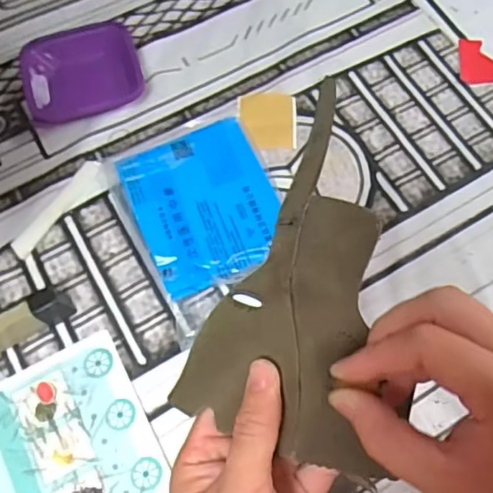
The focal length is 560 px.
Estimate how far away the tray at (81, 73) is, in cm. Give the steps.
Edge pixels: (22, 88), (139, 58)
Real size ≈ 20.9 cm
Apparent size = sqrt((139 - 22)^2 + (88 - 58)^2) = 121 px
Distance from the camera = focal length * real size / apparent size = 560 * 20.9 / 121 = 96.7 cm
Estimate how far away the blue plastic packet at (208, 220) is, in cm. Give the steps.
Edge pixels: (182, 136), (242, 271)
Real size ≈ 23.2 cm
Apparent size = sqrt((242 - 182)^2 + (271 - 136)^2) = 148 px
Distance from the camera = focal length * real size / apparent size = 560 * 23.2 / 148 = 87.8 cm
